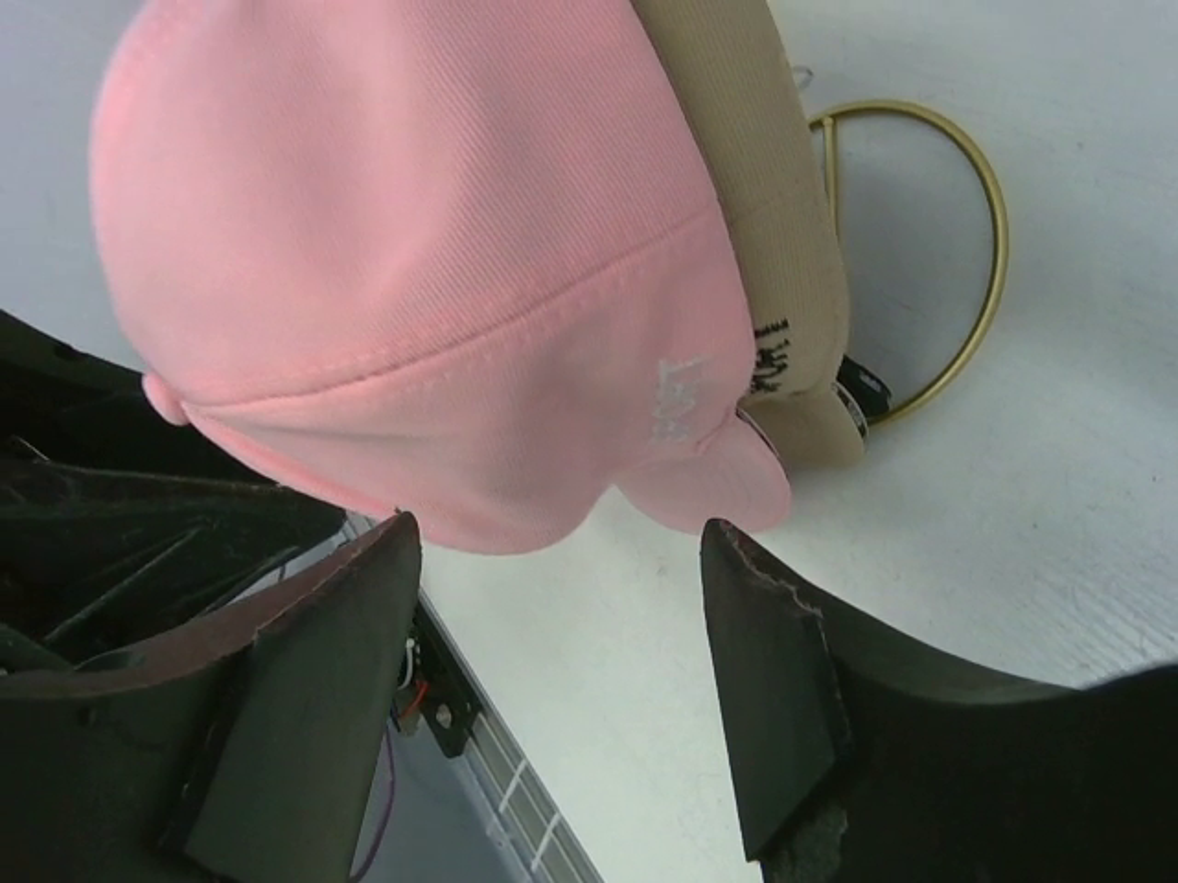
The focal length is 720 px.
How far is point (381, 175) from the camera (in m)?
0.122
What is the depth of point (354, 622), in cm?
11.0
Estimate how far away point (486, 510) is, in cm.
17.4
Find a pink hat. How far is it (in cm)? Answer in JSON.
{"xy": [415, 247], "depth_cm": 12.2}
